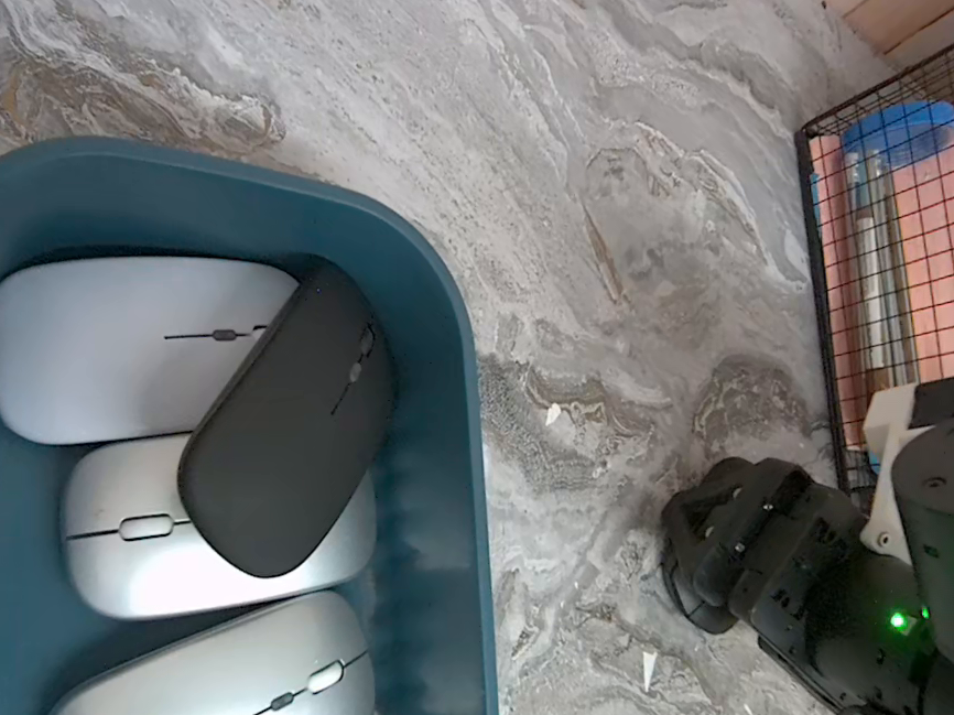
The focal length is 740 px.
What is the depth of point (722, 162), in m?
0.47
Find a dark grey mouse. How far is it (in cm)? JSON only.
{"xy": [285, 442], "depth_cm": 23.5}
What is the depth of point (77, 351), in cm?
23.8
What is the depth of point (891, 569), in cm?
29.7
